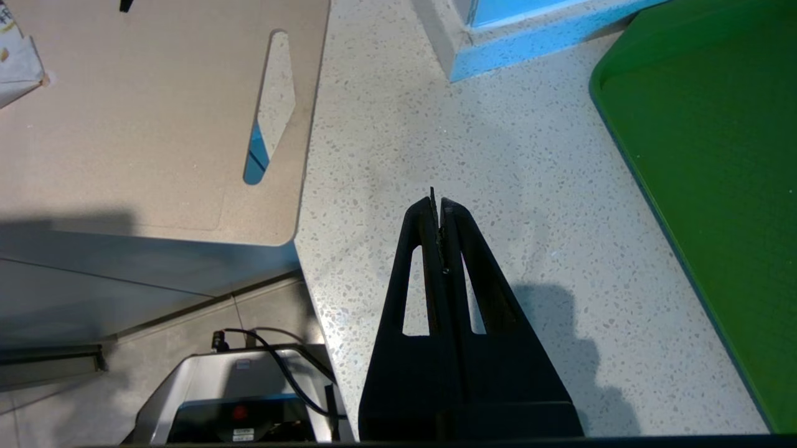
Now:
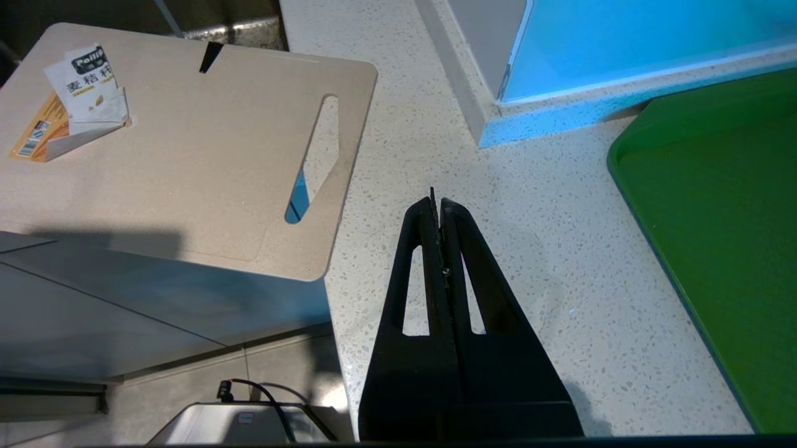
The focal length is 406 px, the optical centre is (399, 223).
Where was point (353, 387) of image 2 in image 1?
[335, 350]
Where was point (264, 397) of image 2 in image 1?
[259, 343]
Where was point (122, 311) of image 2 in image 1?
[96, 279]
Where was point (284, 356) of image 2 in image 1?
[274, 300]
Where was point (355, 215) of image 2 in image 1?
[321, 169]
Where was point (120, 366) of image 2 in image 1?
[111, 327]
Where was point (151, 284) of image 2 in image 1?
[119, 251]
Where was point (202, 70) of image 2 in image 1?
[122, 8]
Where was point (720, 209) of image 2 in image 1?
[706, 132]
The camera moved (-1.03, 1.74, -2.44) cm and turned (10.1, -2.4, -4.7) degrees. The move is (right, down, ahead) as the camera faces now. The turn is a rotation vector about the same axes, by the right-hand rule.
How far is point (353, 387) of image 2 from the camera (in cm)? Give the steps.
In image 1: (335, 350)
Lens distortion: small
With the camera's turn undone = (335, 350) rotated by (-10.1, 2.4, 4.7) degrees = (334, 427)
Shift in y = 427 - 387 = 40 px
Pixels from centre = 427 - 223 = 204 px
Depth = (focal length * move down - pixels from centre * move ahead) / shift = (406 * 1.74 - 204 * (-2.44)) / 40 = (706.44 - (-497.76)) / 40 = 1204.2 / 40 = 30.1 cm
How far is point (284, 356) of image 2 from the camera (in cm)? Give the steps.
In image 1: (274, 300)
Lens distortion: small
With the camera's turn undone = (274, 300) rotated by (-10.1, 2.4, 4.7) degrees = (278, 365)
Shift in y = 365 - 356 = 9 px, too small to triangulate
Depth by eye ≈ 115.4 cm
